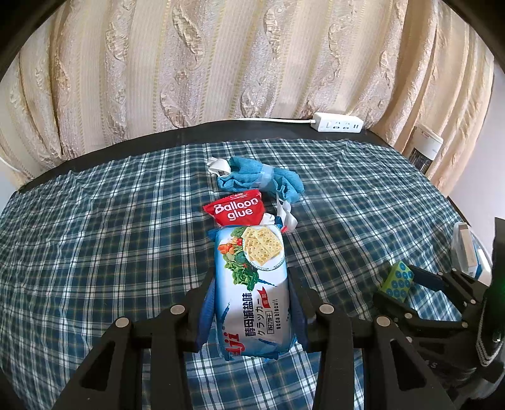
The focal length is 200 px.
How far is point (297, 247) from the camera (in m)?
0.202
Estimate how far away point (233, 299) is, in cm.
9.7
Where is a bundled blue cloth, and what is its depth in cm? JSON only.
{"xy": [262, 183], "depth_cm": 22.0}
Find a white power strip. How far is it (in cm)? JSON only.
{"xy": [337, 125], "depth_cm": 43.9}
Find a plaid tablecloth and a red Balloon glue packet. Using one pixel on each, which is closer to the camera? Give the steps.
Plaid tablecloth: at (94, 252), depth ≈ 16.8 cm
Red Balloon glue packet: at (236, 211), depth ≈ 19.8 cm
Comparison: 16.8 < 19.8
Answer: plaid tablecloth
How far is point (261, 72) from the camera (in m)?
0.313
